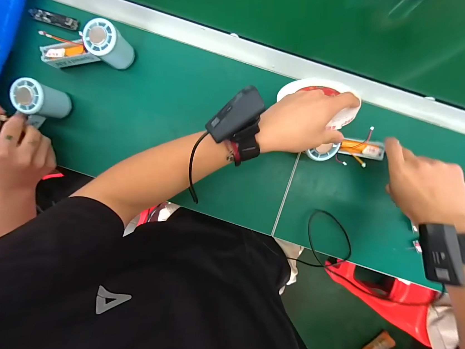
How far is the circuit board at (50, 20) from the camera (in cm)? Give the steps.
Endpoints: (28, 12), (79, 26)
Actual span ≈ 9.9 cm
Span in the image = sqrt((79 - 28)^2 + (26 - 12)^2) = 53 px
Focal length ≈ 200 px
Distance from the camera = focal length * actual span / span in the image = 200 * 9.9 / 53 = 37.4 cm
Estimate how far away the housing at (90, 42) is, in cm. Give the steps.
Endpoints: (39, 47), (134, 50)
Actual span ≈ 16.9 cm
Span in the image = sqrt((134 - 39)^2 + (50 - 47)^2) = 95 px
Distance from the camera = focal length * actual span / span in the image = 200 * 16.9 / 95 = 35.6 cm
